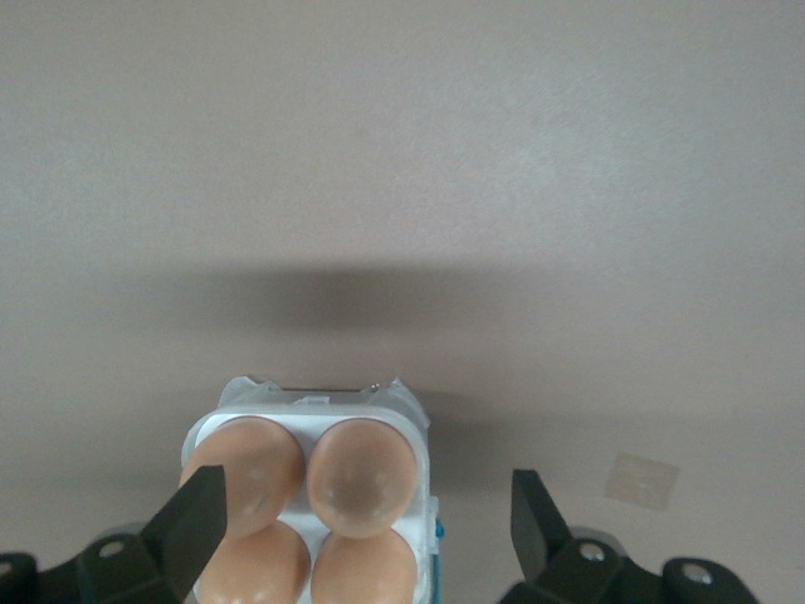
Lining the jaws up with the orange-brown egg seen at 356,571 requires a translation of 8 millimetres to the left and 44 millimetres down.
The fingertips would draw even with the orange-brown egg seen at 356,571 after a forward move of 15 millimetres.
